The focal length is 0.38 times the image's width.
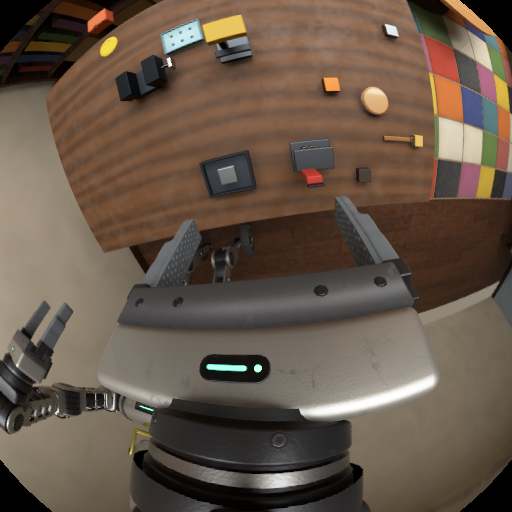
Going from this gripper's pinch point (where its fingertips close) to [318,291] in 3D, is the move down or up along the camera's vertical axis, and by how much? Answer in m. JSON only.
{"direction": "down", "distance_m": 0.041}

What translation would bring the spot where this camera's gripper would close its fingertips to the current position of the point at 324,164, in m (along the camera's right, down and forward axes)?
(0.112, -0.128, 0.152)

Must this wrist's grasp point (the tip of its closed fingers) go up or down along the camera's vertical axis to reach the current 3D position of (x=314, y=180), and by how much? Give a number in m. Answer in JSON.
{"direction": "up", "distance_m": 0.082}

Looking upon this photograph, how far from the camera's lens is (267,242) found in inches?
56.98

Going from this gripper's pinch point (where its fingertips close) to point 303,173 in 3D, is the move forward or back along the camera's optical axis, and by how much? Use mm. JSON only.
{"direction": "forward", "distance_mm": 141}

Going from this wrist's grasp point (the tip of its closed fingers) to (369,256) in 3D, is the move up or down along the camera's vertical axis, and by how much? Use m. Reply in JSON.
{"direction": "down", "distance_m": 0.030}

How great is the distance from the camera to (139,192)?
40.8 cm

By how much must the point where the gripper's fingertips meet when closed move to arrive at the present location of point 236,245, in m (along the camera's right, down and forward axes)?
(-0.121, -0.032, 1.007)

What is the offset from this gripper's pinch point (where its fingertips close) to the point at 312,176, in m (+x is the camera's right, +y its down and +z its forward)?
(0.077, -0.087, 0.115)

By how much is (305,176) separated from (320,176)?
0.078 feet

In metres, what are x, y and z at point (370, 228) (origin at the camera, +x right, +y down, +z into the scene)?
(0.064, -0.015, 0.096)

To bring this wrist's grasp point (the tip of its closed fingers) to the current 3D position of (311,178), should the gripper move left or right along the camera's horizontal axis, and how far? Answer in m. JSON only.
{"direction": "right", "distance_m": 0.076}

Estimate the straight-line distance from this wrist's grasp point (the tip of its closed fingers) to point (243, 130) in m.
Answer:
0.276

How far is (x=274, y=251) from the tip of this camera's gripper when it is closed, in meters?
1.349

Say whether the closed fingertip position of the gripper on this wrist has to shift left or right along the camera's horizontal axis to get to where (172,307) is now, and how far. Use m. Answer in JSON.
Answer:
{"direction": "left", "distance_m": 0.036}

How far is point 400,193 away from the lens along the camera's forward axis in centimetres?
36.6

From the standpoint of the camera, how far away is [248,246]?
123.0cm

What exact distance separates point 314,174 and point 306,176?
14 millimetres

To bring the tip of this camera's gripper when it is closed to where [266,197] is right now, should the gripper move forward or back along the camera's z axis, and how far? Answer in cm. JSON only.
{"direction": "forward", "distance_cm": 25.9}

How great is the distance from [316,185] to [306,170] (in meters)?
0.057
